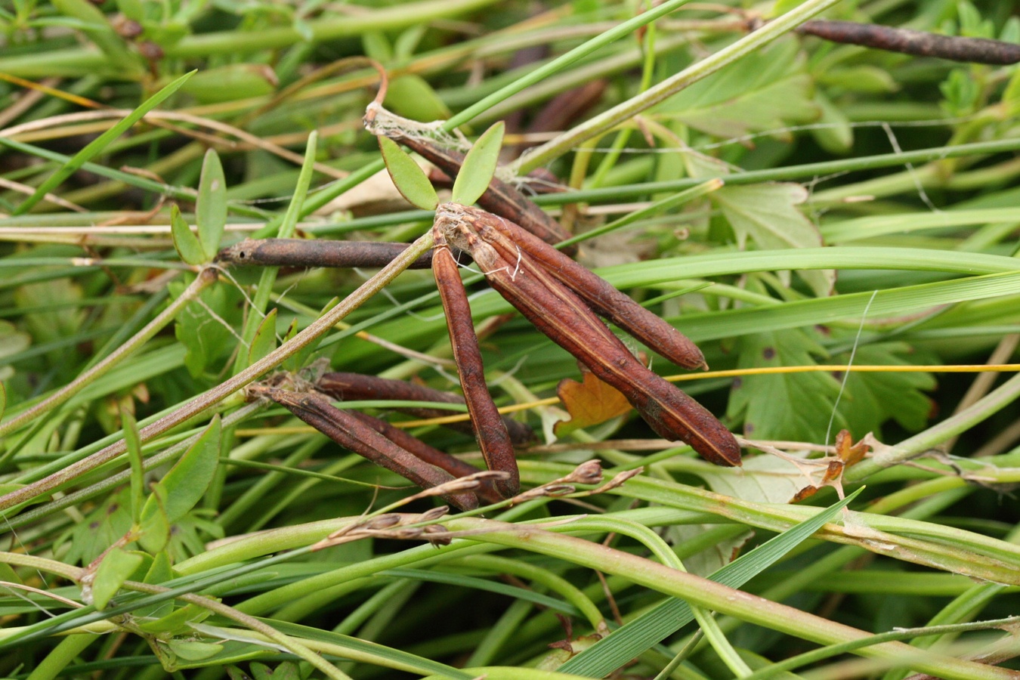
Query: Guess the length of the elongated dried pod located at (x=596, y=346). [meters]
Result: Probably 0.029 m.
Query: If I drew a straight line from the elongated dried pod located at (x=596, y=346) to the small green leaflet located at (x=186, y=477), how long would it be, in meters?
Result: ~0.031 m
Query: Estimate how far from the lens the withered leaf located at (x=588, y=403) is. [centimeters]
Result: Estimated at 7.6 cm.
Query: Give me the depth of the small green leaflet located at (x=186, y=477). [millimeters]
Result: I'd estimate 63 mm.
